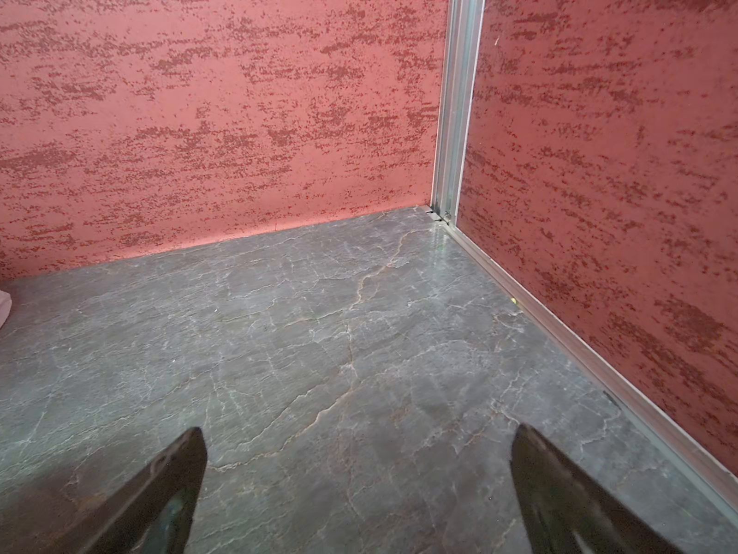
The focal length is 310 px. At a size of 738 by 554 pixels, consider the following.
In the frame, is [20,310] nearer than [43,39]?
No

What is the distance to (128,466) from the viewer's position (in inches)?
7.88

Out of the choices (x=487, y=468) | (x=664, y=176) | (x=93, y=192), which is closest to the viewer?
(x=487, y=468)

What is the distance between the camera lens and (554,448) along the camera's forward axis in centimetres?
8.4

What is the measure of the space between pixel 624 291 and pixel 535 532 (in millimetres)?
276

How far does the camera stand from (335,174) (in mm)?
456

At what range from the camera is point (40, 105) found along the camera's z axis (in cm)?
31.1

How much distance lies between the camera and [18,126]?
314mm

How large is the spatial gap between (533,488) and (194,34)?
0.446 metres

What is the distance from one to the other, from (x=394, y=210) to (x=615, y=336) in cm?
29.5

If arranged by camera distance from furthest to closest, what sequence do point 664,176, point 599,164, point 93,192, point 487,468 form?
point 93,192, point 599,164, point 664,176, point 487,468

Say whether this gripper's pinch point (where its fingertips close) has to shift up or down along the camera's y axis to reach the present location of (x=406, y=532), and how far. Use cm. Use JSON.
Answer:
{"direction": "down", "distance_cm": 8.2}

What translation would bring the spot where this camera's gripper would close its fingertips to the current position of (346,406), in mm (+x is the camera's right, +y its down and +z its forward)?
(-11, 41, 136)

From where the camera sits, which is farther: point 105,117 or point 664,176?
point 105,117

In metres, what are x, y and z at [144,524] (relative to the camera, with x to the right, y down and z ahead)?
(-0.049, 0.050, 0.066)

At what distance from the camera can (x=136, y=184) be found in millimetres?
380

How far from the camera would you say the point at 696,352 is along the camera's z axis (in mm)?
247

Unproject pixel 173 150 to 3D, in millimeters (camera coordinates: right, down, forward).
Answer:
(-245, -148, 372)

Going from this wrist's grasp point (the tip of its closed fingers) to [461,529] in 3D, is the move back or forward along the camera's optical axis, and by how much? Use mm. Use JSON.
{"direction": "forward", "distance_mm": 80}

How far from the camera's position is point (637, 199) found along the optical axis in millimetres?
262

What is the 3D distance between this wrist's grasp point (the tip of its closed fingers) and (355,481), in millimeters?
121

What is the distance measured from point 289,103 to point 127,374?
330 millimetres

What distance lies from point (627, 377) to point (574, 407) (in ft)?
0.390

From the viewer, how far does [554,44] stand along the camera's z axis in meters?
0.302

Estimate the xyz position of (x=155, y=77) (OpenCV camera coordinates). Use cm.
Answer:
(-24.0, -20.9, 33.0)

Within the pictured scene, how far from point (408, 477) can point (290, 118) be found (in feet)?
1.276

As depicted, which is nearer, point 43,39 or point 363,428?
point 363,428
